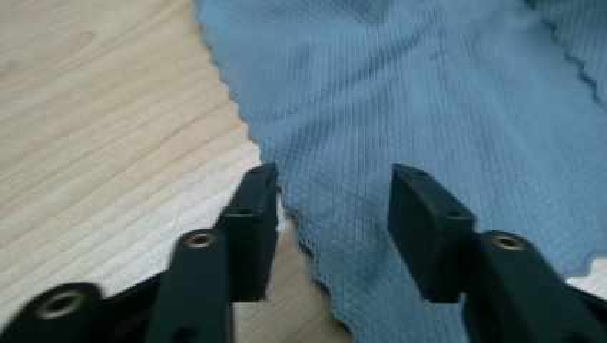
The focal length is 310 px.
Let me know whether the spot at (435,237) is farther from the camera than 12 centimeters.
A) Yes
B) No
B) No

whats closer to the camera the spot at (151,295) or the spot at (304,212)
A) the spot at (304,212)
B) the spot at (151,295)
B) the spot at (151,295)

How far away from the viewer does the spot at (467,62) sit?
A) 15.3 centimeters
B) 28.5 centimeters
A) 15.3 centimeters

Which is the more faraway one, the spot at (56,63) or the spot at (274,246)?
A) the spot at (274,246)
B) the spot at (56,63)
B) the spot at (56,63)

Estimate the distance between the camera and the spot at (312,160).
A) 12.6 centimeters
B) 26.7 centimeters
A) 12.6 centimeters

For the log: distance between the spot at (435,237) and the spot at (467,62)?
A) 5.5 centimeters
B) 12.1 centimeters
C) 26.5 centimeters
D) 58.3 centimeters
B) 12.1 centimeters

